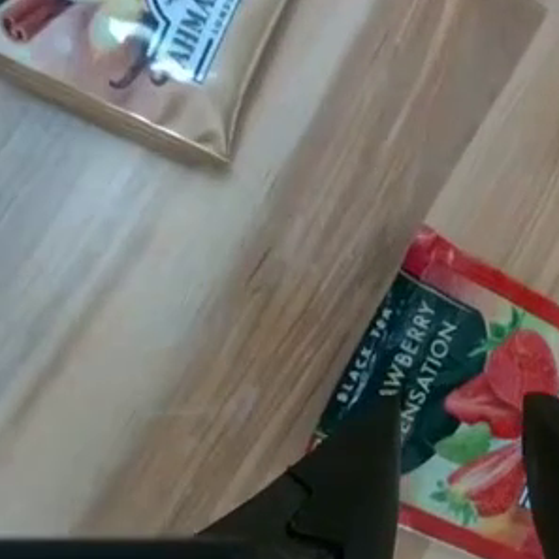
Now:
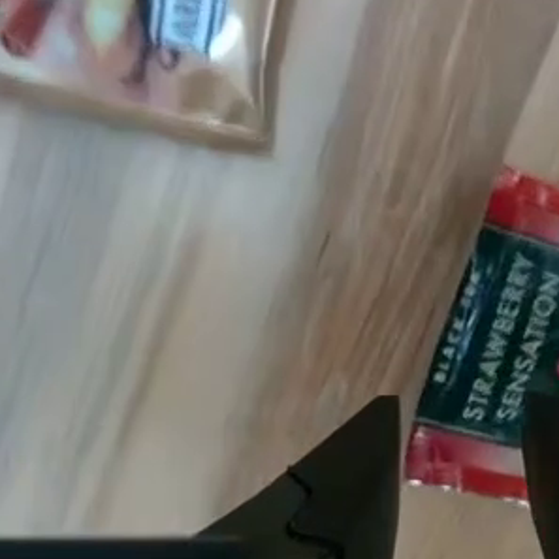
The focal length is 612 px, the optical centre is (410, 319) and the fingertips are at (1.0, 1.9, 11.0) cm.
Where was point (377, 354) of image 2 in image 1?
[290, 368]
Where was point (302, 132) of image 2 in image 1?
[258, 166]
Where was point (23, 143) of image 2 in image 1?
out of view
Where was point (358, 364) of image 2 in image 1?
[271, 374]
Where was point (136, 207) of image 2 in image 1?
[90, 196]
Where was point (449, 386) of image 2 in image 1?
[349, 406]
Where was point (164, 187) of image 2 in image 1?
[123, 183]
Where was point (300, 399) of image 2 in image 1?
[210, 399]
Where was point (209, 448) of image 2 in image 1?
[109, 436]
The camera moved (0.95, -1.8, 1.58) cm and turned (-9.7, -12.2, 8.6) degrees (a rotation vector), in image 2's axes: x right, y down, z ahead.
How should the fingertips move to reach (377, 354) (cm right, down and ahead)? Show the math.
Same point in image 1: (290, 368)
Lens distortion: small
Corrected for the turn = (290, 368) rotated by (9.7, 12.2, -8.6) degrees = (422, 272)
Disparity in y = 272 - 354 = -82 px
Pixels from centre = 272 - 319 = -47 px
Depth = (focal length * move down - pixels from centre * move ahead) / disparity = (612 * (-1.8) - (-47) * 1.58) / (-82) = (-1101.6 - (-74.26)) / (-82) = -1027.34 / (-82) = 12.5 cm
Right of the camera = (x - centre x) * depth / focal length = (377 - 410) * 12.5 / 612 = -0.7 cm
Down from the camera = (y - centre y) * depth / focal length = (354 - 319) * 12.5 / 612 = 0.7 cm
From the fingertips = (right, down, depth) - fingertips = (-0.7, 0.7, 12.5) - (1.0, 1.9, 11.0) = (-1.7, -1.2, 1.5) cm
Is that point where the fingertips would close? no
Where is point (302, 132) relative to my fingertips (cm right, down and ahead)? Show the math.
Same point in image 1: (258, 166)
Lens distortion: small
Corrected for the turn = (258, 166) rotated by (9.7, 12.2, -8.6) degrees = (357, 73)
Disparity in y = 73 - 132 = -59 px
Pixels from centre = 73 - 319 = -246 px
Depth = (focal length * move down - pixels from centre * move ahead) / disparity = (612 * (-1.8) - (-246) * 1.58) / (-59) = (-1101.6 - (-388.68)) / (-59) = -712.92 / (-59) = 12.1 cm
Right of the camera = (x - centre x) * depth / focal length = (302 - 410) * 12.1 / 612 = -2.1 cm
Down from the camera = (y - centre y) * depth / focal length = (132 - 319) * 12.1 / 612 = -3.7 cm
From the fingertips = (right, down, depth) - fingertips = (-2.1, -3.7, 12.1) - (1.0, 1.9, 11.0) = (-3.1, -5.6, 1.1) cm
Is that point where the fingertips would close? no
